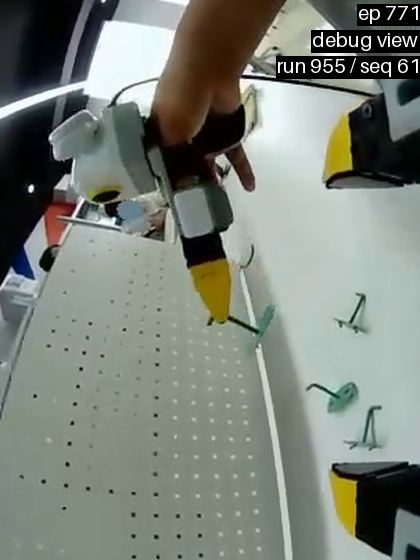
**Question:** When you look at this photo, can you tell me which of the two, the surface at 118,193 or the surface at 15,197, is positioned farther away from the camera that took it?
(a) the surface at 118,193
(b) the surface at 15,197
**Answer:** (b) the surface at 15,197

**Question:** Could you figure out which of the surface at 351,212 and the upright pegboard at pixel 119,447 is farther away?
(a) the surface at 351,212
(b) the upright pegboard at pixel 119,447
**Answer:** (a) the surface at 351,212

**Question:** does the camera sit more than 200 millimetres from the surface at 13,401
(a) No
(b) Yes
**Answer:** (b) Yes

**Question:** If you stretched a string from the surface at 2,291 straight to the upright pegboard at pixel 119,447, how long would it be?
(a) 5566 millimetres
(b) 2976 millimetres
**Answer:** (b) 2976 millimetres

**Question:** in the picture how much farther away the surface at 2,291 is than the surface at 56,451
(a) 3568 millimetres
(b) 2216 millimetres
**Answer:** (b) 2216 millimetres

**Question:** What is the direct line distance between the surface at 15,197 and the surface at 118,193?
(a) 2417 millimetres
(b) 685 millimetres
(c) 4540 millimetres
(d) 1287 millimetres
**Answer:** (c) 4540 millimetres

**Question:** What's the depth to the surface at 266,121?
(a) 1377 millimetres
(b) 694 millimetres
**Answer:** (b) 694 millimetres

